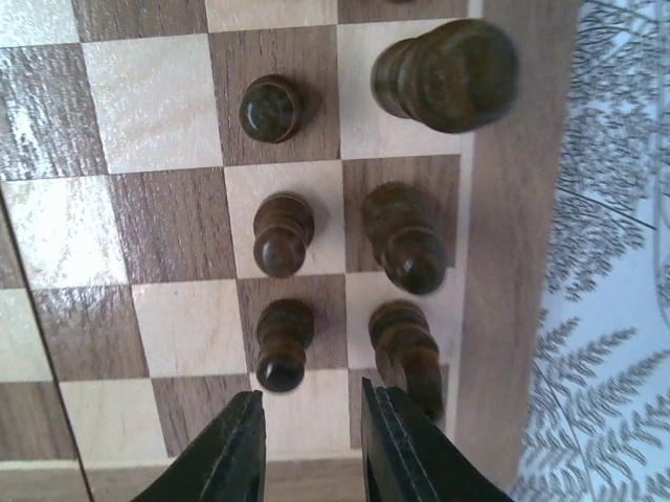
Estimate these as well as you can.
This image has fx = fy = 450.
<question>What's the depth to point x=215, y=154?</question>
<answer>I'd estimate 0.111 m.</answer>
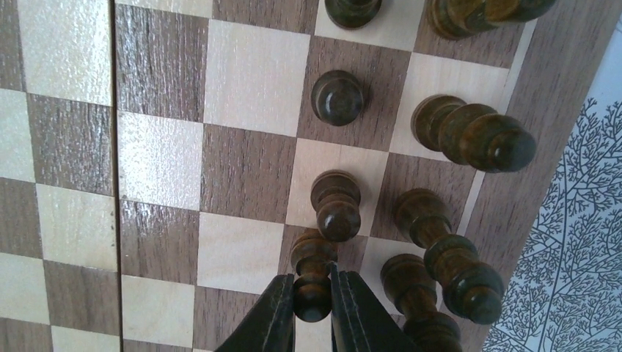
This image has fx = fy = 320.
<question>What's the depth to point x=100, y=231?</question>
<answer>I'd estimate 0.112 m.</answer>
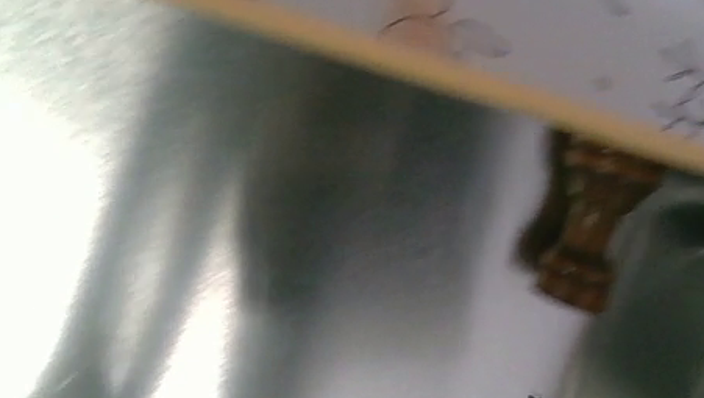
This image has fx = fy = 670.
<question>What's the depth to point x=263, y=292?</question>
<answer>I'd estimate 0.132 m.</answer>
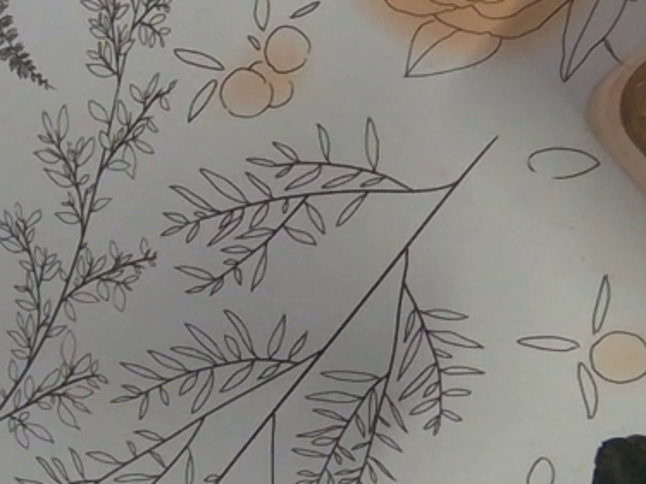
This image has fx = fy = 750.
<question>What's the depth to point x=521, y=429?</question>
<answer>I'd estimate 0.136 m.</answer>
